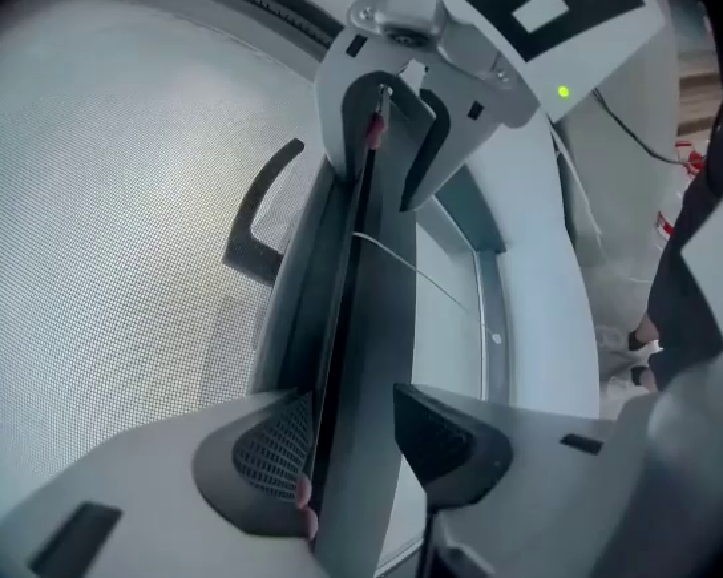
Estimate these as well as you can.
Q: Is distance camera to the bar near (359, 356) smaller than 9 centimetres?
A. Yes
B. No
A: B. No
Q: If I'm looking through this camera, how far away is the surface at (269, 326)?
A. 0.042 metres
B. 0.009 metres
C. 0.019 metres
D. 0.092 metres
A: D. 0.092 metres
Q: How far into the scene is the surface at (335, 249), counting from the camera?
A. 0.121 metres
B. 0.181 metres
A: A. 0.121 metres
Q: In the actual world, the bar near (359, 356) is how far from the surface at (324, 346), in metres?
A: 0.021 metres
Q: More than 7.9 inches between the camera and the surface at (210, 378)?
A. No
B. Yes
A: A. No
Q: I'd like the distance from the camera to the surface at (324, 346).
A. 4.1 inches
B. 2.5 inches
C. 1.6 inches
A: A. 4.1 inches
